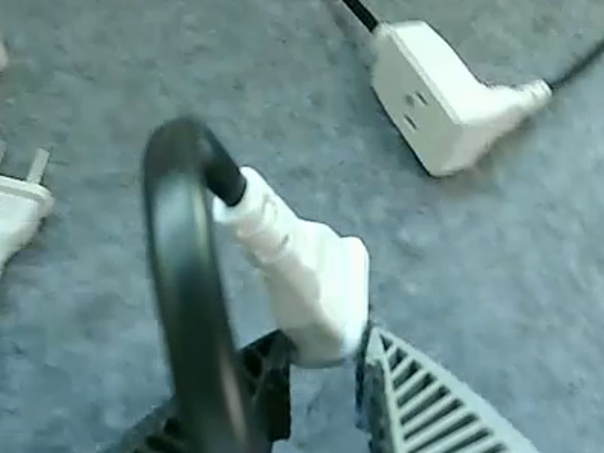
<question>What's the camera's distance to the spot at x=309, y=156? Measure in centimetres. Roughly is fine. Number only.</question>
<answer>24</answer>
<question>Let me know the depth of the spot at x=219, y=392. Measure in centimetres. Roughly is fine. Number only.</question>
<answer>7</answer>
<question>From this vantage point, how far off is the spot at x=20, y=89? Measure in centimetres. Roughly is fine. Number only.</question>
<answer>24</answer>
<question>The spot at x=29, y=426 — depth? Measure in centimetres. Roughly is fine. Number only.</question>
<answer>19</answer>
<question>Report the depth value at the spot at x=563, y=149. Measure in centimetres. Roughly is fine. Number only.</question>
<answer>26</answer>
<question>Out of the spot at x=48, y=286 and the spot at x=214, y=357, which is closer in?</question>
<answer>spot at x=214, y=357</answer>
